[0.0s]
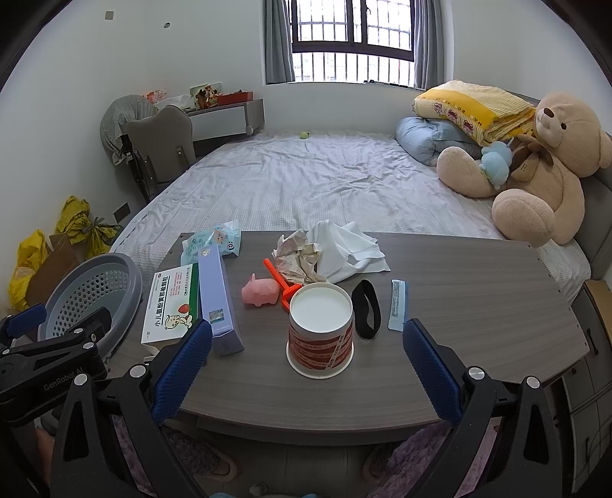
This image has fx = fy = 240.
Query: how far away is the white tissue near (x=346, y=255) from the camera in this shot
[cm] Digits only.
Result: 33.0
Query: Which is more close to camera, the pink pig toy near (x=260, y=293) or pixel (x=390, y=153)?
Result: pink pig toy near (x=260, y=293)
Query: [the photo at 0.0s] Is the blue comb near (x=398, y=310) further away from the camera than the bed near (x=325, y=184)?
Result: No
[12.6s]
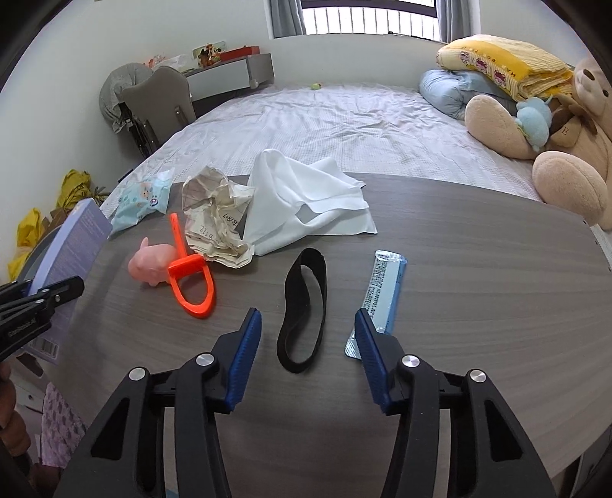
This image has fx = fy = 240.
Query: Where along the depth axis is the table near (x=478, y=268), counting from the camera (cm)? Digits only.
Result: 15.1
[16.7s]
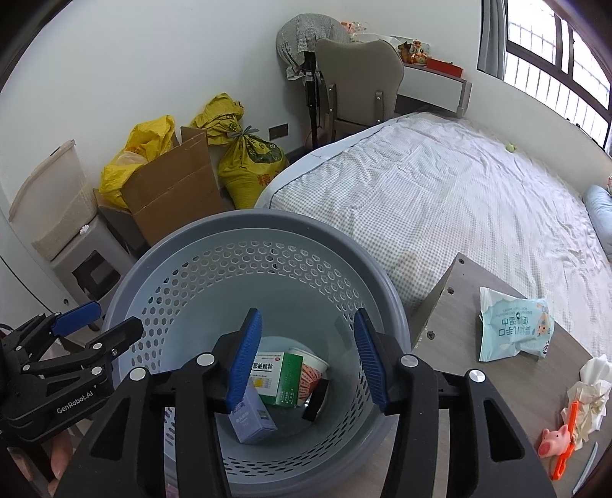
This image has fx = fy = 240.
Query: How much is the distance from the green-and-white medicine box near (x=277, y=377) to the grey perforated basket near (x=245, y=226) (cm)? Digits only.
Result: 20.5
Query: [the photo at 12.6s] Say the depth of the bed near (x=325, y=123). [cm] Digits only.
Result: 63.0
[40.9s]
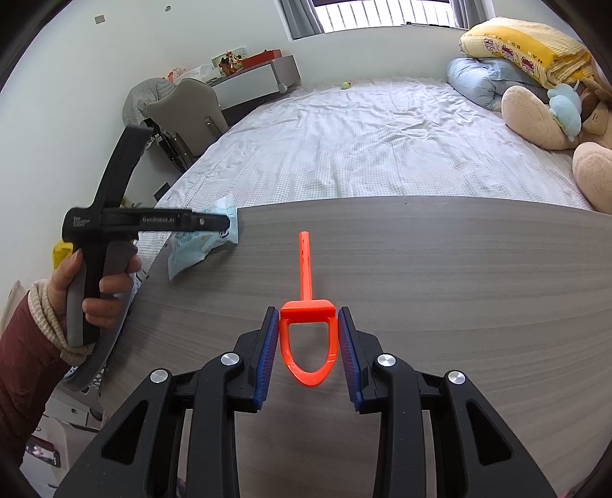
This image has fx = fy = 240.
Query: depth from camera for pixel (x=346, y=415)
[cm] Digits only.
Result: 12.6
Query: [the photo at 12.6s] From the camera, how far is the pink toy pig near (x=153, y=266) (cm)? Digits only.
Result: 15.6
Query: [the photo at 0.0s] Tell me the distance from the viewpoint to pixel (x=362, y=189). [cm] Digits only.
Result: 76.2
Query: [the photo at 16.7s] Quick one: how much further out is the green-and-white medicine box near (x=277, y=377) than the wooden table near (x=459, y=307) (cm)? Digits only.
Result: 10.2
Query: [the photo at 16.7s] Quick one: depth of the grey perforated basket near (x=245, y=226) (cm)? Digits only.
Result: 25.0
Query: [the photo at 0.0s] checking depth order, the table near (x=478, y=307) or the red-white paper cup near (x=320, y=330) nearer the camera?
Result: red-white paper cup
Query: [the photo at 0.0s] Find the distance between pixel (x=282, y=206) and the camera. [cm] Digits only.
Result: 67.2
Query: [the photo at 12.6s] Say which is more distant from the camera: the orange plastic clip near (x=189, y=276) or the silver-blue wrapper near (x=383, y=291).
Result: orange plastic clip
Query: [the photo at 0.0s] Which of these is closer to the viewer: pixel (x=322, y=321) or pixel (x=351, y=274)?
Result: pixel (x=322, y=321)
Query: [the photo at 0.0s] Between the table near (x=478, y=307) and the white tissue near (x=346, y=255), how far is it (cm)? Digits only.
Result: 21.4
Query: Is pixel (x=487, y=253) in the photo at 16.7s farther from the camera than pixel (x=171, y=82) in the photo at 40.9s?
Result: No
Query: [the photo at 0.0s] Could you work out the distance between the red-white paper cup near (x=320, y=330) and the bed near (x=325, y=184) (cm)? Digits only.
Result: 68.8
